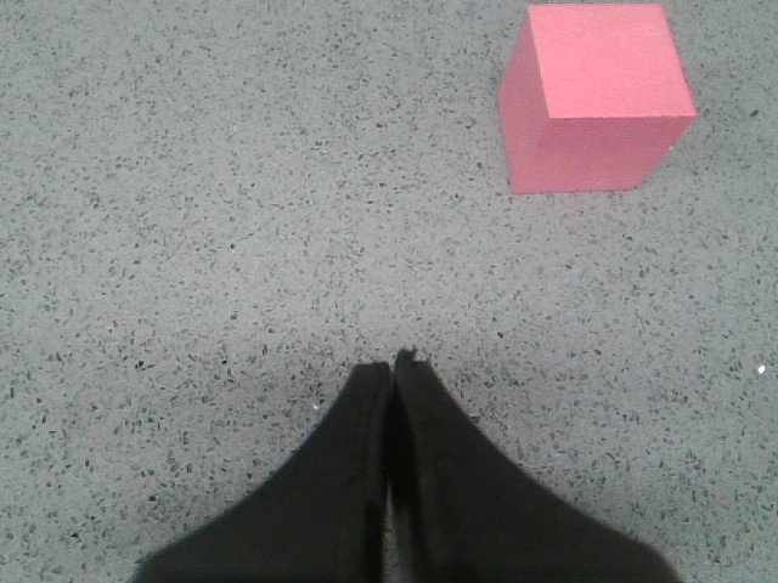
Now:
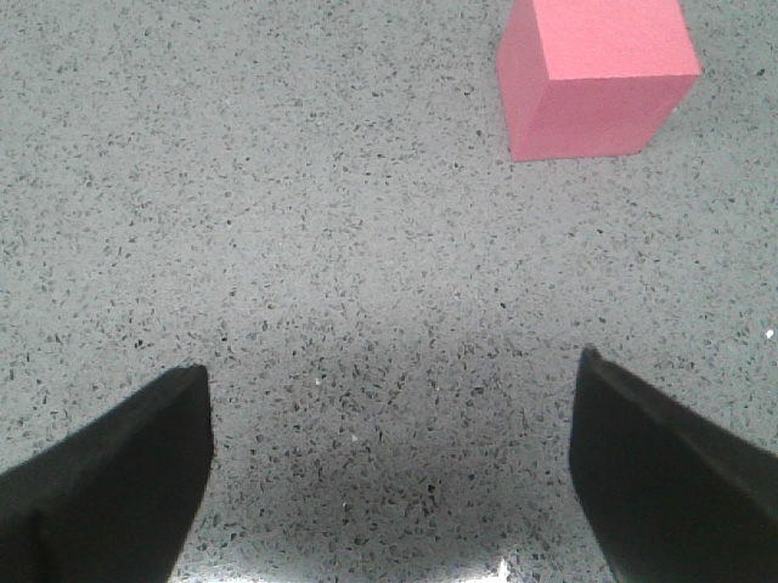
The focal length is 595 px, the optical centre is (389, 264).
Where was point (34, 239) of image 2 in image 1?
[40, 259]
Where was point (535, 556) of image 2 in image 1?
out of view
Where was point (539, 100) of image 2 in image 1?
[538, 136]
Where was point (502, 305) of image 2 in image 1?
[499, 334]
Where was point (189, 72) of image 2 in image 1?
[197, 98]
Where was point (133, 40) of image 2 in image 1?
[144, 66]
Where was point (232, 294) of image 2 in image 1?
[234, 317]
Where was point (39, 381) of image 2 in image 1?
[39, 400]
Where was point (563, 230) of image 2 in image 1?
[560, 262]
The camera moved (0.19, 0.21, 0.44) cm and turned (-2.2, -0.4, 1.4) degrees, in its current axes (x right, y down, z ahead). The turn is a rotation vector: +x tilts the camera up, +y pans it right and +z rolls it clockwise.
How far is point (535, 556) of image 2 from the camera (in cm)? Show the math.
In image 1: out of view, so can't triangulate
Depth by eye ≈ 21.5 cm
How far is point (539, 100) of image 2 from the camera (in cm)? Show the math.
In image 1: (538, 136)
Lens distortion: small
Without the rotation = (538, 136) rotated by (2.2, 0.4, -1.4) degrees = (540, 108)
Disparity in y = 108 − 100 = 8 px, too small to triangulate
Depth by eye ≈ 23.6 cm
